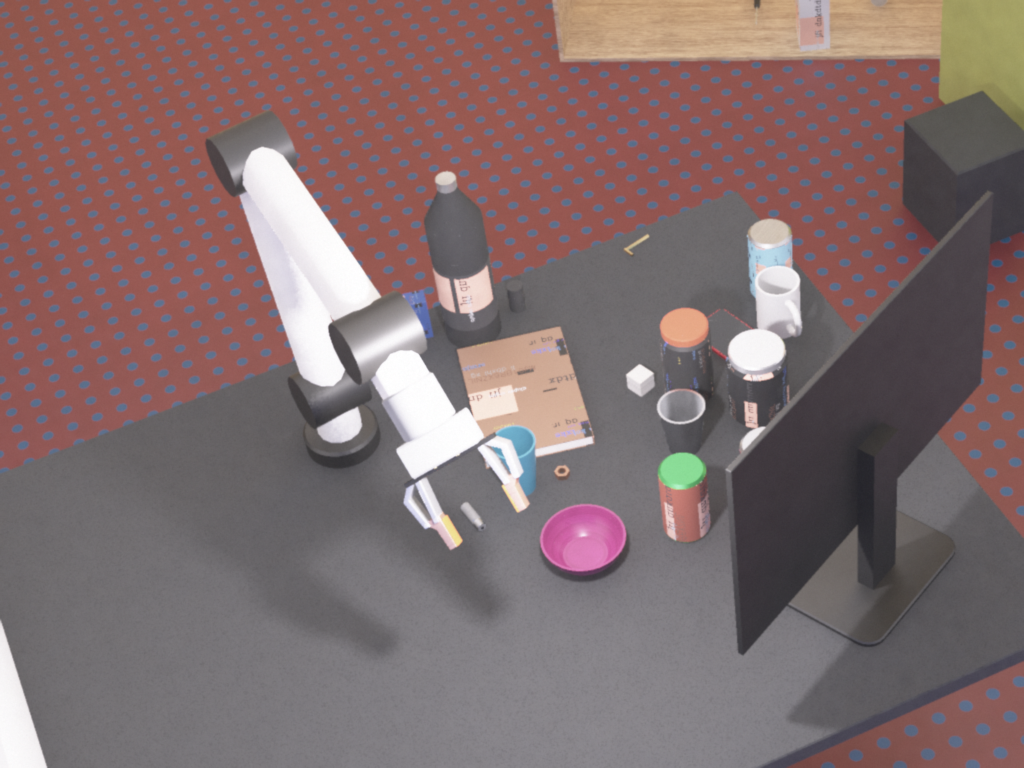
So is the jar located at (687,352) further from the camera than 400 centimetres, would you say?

no

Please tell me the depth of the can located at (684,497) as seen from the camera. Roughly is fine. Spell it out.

two hundred seventy-seven centimetres

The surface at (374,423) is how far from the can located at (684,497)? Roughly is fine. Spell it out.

fifty-two centimetres

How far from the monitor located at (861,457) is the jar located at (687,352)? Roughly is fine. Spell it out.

forty-four centimetres

